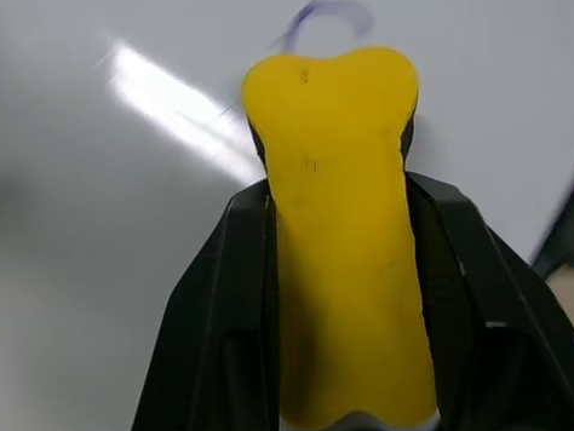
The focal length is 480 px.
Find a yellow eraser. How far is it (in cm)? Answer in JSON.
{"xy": [338, 227], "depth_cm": 8.6}
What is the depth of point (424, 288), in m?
0.083
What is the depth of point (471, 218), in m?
0.079
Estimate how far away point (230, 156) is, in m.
0.126
